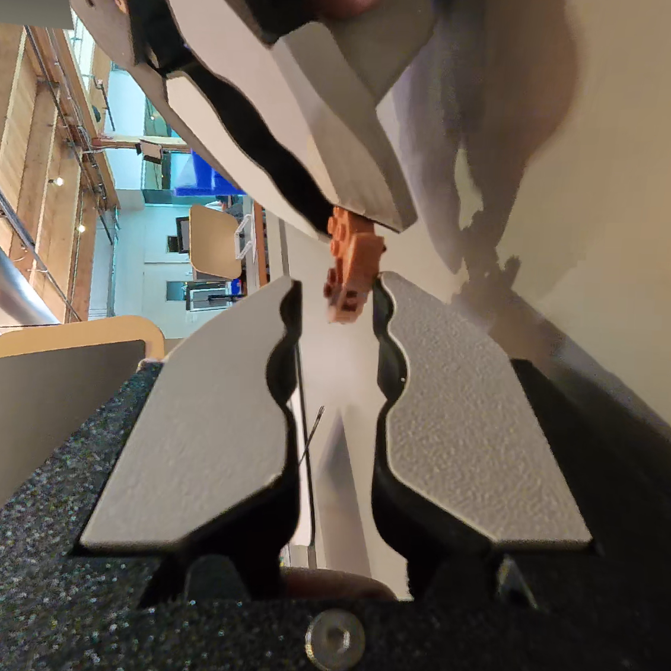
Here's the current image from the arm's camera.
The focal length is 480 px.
Tell me how far into the scene point (x=487, y=503) sits, measured from the camera. Answer in a sentence.
Answer:
Its depth is about 6.9 centimetres.
Compare the depth of point (x=202, y=226) and point (x=668, y=28). Which is farther? Answer in a sentence.
Answer:
The more distant is point (x=202, y=226).
More than 110 centimetres between the camera and point (x=76, y=378)? Write 1 for yes and 0 for no.
Answer:
0
